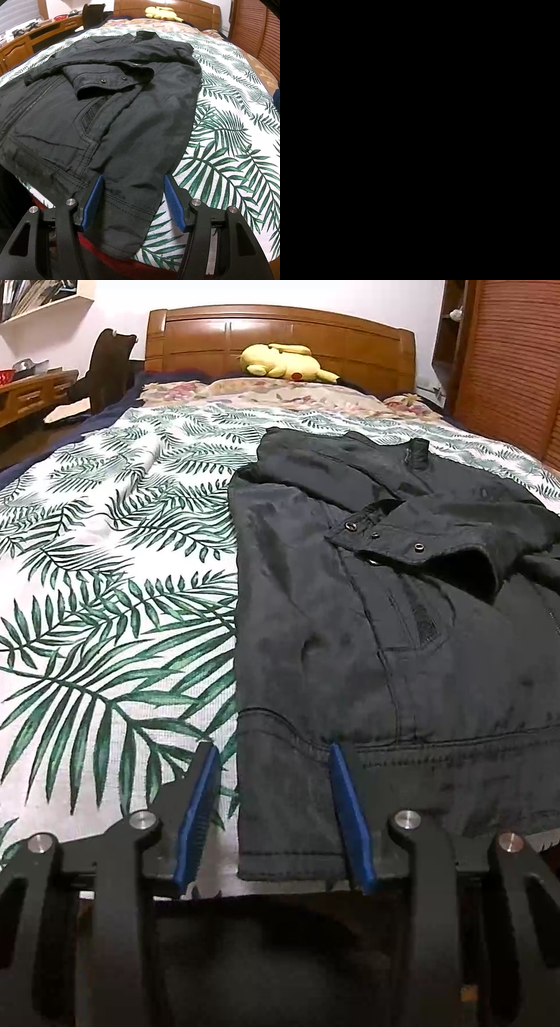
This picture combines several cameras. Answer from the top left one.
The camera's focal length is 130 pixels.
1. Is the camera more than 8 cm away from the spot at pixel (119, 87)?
Yep
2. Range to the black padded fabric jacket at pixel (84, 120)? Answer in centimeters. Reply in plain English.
From the lens, the black padded fabric jacket at pixel (84, 120) is about 14.2 cm away.
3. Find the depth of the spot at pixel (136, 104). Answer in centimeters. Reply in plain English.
The z-distance from the camera to the spot at pixel (136, 104) is 16.8 cm.
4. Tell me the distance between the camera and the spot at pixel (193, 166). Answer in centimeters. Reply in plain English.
In camera coordinates, the spot at pixel (193, 166) has a depth of 12.0 cm.
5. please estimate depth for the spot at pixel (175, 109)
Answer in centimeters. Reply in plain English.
The spot at pixel (175, 109) sits 16.1 cm from the camera.
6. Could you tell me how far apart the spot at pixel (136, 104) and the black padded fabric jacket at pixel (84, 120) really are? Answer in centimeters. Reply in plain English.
The spot at pixel (136, 104) and the black padded fabric jacket at pixel (84, 120) sit about 6.9 cm from each other.
